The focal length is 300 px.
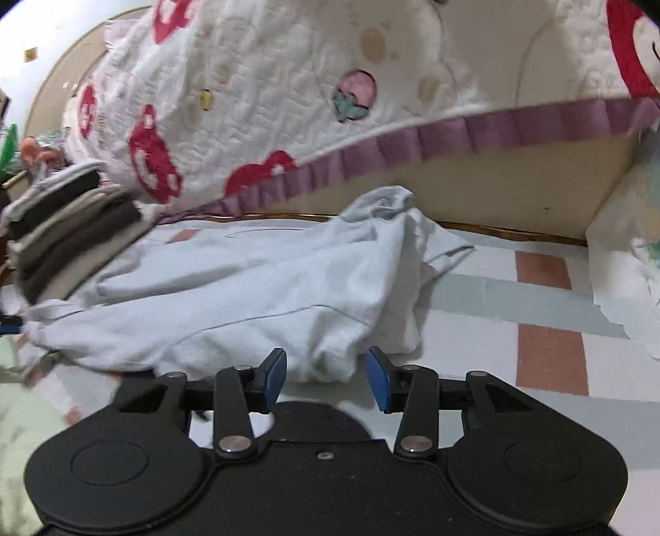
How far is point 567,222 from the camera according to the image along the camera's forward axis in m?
0.306

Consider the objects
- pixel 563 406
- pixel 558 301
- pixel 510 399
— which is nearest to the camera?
pixel 510 399

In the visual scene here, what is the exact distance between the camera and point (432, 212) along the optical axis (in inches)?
15.82

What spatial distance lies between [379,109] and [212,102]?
0.304 meters

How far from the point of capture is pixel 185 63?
1.354 feet

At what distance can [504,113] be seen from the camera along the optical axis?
0.256 meters

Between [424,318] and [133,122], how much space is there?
75.9 cm

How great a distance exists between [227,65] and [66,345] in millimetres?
492

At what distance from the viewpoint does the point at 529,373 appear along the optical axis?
0.198 m

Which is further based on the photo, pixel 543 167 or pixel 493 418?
pixel 543 167

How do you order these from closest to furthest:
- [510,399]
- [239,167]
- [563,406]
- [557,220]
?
[510,399] < [563,406] < [557,220] < [239,167]

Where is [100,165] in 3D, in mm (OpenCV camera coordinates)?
(-534, -291, 549)

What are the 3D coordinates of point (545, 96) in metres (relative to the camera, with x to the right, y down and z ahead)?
(0.235, -0.202, 0.215)

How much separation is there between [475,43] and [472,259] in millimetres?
258

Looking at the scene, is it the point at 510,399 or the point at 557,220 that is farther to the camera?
the point at 557,220

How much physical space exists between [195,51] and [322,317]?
20.66 inches

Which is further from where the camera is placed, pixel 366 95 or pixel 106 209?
pixel 106 209

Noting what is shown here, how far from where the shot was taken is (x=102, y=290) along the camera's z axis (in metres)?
0.391

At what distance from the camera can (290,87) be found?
0.376 m

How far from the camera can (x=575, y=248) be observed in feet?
0.983

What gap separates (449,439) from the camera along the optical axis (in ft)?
0.525

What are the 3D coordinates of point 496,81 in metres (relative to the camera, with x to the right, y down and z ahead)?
(0.189, -0.225, 0.241)

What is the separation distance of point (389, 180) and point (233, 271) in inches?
9.43
